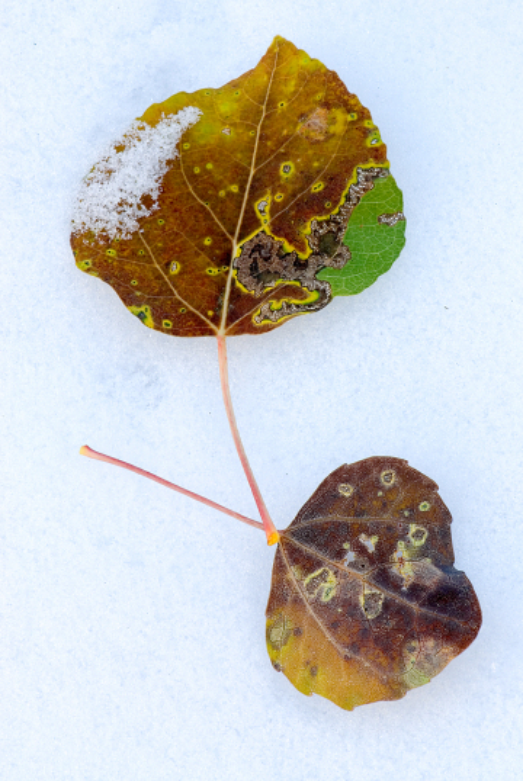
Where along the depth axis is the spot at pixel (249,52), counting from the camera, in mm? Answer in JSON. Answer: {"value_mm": 197}
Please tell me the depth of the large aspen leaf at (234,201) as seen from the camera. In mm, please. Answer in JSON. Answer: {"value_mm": 180}
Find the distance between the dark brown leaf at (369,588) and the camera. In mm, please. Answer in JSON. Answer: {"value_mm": 180}
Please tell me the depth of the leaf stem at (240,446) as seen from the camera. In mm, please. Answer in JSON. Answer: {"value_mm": 186}
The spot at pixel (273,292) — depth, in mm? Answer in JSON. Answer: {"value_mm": 184}
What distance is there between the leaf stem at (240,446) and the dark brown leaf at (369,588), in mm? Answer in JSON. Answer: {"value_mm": 30}
